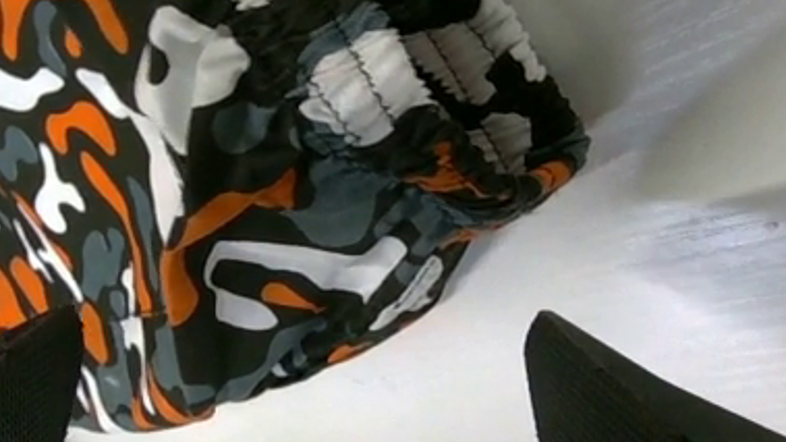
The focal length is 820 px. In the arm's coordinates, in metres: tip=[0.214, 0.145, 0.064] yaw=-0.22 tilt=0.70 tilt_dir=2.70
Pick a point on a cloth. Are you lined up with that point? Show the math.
Cloth: pixel (229, 42)
Where the gripper would land if lowered straight down: (407, 235)
Gap right in the picture ~ -0.023 m
Gap up in the picture ~ 0.045 m
Picture right, in the arm's axes = (cos(yaw), sin(yaw)) = (cos(-0.22), sin(-0.22)) = (0.976, -0.218)
Picture up, in the arm's axes = (-sin(yaw), cos(yaw)) = (0.218, 0.976)
Move = gap right * picture right + gap up * picture up = -0.023 * (0.976, -0.218) + 0.045 * (0.218, 0.976) = (-0.013, 0.049) m
Goal = tip + move = (0.214, 0.145) + (-0.013, 0.049) = (0.201, 0.194) m
Distance to move = sqrt((-0.013)**2 + 0.049**2) = 0.051 m
Lined up (within 0.02 m)? 0.051 >= 0.02, so no
